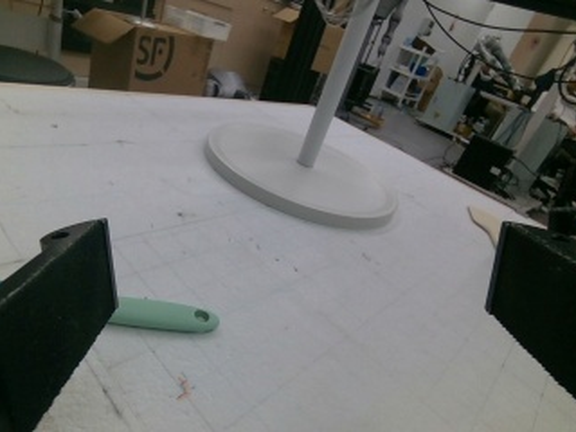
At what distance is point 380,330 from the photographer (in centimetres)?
24.1

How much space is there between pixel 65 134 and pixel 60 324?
0.996ft

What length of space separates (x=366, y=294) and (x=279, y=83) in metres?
1.386

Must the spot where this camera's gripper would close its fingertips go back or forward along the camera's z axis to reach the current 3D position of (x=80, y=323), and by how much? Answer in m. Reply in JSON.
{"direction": "back", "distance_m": 0.042}

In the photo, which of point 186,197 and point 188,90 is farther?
point 188,90

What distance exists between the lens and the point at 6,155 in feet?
0.849

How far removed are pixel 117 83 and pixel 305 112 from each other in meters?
1.315

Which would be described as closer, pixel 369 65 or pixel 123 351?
pixel 123 351

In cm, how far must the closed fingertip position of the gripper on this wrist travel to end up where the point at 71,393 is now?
10.6

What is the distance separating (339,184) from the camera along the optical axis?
400 mm

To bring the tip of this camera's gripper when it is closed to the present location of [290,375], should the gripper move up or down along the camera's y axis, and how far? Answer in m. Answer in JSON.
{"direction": "down", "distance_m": 0.069}

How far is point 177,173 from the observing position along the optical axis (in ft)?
1.066

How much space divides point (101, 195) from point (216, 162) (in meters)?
0.118

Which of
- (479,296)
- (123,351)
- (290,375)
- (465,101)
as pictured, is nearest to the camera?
(123,351)

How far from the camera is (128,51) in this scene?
62.38 inches

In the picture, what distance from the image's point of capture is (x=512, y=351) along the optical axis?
0.271 meters

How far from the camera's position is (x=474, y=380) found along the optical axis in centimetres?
23.2

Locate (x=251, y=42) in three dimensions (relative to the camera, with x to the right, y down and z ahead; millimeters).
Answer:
(-298, -1387, 3094)

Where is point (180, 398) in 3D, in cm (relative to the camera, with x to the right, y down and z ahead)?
(-4.4, 7.4, 15.6)

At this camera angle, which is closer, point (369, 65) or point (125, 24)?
point (125, 24)

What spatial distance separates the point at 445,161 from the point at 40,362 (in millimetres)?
3609

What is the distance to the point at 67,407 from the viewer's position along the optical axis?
0.137 m

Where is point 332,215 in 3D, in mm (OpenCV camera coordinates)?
(37, -1, 334)

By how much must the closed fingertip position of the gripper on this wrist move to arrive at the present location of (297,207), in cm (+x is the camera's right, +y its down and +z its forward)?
(0.6, -1.4, 21.4)

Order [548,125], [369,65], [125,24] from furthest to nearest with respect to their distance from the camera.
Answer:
[369,65], [548,125], [125,24]

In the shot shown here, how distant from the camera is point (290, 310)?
22.7cm

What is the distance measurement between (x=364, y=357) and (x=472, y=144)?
9.857ft
